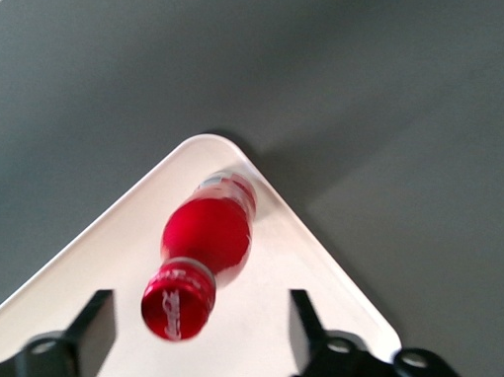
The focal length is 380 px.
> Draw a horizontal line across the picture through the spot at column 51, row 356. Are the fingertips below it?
no
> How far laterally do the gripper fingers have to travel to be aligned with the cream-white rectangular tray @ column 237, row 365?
right 2.4 centimeters
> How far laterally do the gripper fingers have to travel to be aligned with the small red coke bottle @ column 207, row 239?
right 0.3 centimeters
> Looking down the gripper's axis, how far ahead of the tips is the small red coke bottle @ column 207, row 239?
3.1 centimeters
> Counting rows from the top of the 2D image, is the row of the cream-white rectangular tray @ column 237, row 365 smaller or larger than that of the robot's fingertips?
larger
